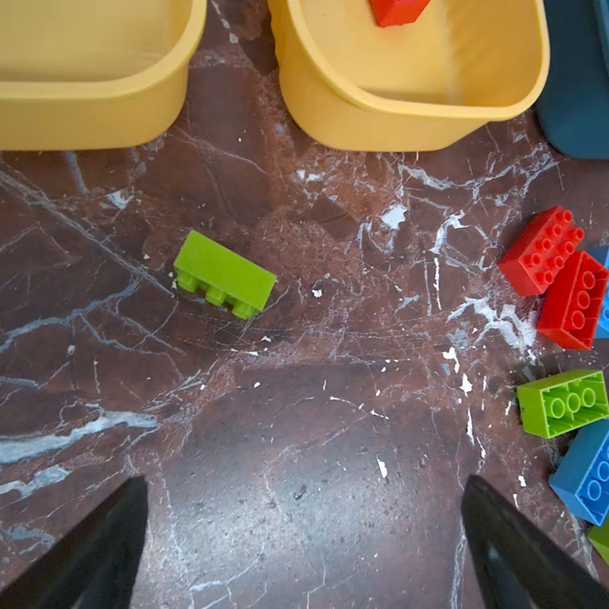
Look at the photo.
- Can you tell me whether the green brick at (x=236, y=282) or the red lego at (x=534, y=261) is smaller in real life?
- the green brick
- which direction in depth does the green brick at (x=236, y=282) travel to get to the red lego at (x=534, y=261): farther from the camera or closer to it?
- farther
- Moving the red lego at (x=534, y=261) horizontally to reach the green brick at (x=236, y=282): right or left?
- left
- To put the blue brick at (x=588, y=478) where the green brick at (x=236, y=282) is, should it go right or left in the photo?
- left
